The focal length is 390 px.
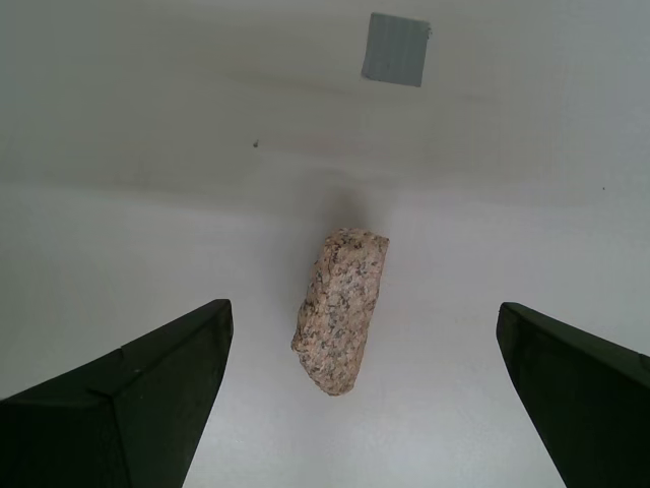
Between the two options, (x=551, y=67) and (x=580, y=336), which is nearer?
(x=580, y=336)

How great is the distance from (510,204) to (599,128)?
0.167 feet

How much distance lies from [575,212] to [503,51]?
0.076 metres

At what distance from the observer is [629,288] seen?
0.588ft

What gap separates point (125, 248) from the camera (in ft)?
0.526

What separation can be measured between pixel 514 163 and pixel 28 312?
0.696 feet

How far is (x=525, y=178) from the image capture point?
17.0cm

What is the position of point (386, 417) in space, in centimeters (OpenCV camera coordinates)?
(2.5, 7.7, 17.8)

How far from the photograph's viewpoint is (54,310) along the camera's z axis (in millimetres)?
161

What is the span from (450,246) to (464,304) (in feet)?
0.088

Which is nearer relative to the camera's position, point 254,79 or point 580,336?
point 580,336

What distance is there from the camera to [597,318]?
0.180 metres

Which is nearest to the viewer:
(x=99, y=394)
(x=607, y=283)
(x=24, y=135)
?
(x=99, y=394)

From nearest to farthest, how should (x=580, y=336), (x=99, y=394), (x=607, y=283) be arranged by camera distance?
(x=99, y=394) < (x=580, y=336) < (x=607, y=283)

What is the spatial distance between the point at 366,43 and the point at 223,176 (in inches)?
3.09

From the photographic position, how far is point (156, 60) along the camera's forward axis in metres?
0.153

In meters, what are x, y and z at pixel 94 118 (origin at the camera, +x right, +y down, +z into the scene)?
(-0.093, -0.050, 0.153)

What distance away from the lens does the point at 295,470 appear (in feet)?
0.584

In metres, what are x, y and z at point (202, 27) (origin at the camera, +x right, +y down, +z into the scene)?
(-0.050, -0.085, 0.153)

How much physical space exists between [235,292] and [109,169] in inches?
2.76

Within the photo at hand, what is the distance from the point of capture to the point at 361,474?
0.592 feet

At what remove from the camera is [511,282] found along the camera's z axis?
17.5 centimetres

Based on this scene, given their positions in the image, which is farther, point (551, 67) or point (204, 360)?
point (551, 67)
